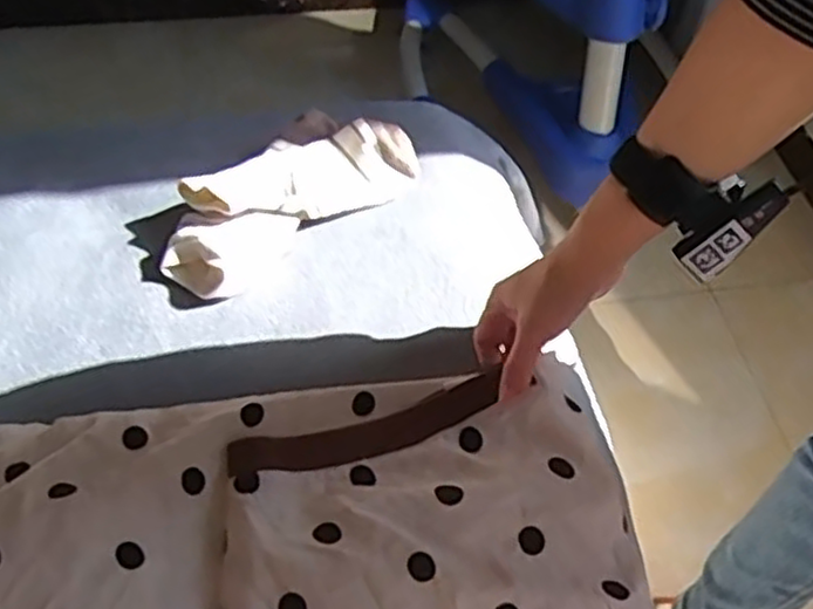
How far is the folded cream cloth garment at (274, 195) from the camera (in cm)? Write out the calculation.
Opposite edges: (160, 272), (397, 125)
Physical size ≈ 23.0 cm
Apparent size = √((397 − 160)² + (272 − 125)²) = 279 px
Focal length ≈ 810 px
Distance = focal length × physical size ÷ apparent size = 810 × 23.0 ÷ 279 = 66.8 cm
